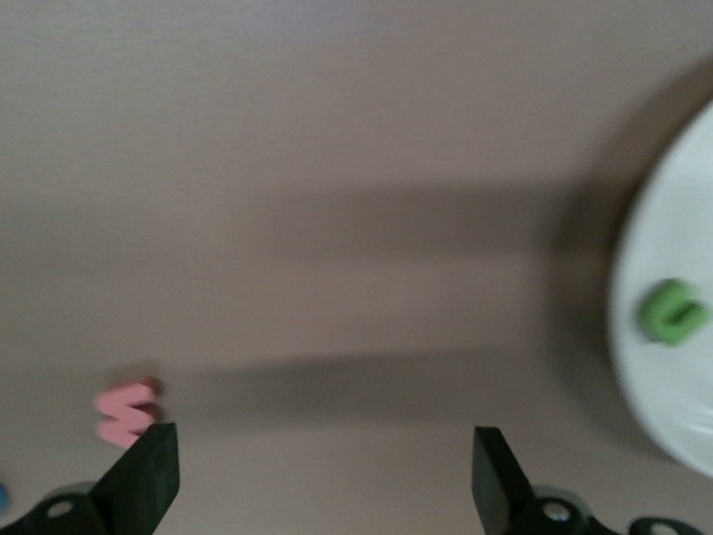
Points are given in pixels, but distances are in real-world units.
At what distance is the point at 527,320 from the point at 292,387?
0.109 meters

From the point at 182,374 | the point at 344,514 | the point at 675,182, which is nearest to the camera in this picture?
the point at 675,182

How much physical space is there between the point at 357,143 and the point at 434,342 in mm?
92

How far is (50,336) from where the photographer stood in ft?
0.714

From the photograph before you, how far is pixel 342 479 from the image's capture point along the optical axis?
0.243 metres

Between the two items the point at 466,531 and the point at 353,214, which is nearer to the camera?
the point at 353,214

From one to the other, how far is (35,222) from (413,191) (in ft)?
0.503

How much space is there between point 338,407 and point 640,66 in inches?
7.43

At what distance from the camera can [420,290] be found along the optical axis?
215 mm

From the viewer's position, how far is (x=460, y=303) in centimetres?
21.7

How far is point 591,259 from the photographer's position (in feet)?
0.694

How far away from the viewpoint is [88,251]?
207 millimetres

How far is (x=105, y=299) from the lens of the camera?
213 millimetres

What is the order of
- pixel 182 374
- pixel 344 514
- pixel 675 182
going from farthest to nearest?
pixel 344 514, pixel 182 374, pixel 675 182

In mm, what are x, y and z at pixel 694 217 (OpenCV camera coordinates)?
(139, -21, 202)

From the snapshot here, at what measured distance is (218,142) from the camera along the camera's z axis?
195 millimetres

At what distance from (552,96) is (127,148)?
167mm

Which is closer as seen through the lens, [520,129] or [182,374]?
[520,129]

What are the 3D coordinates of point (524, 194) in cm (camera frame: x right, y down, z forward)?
(6.8, -3.0, 20.3)

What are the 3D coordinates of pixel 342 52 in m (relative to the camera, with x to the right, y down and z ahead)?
(-0.005, -0.081, 0.186)

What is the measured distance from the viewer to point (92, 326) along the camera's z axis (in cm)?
21.7

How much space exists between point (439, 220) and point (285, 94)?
7.9 cm

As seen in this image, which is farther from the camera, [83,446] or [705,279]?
[83,446]
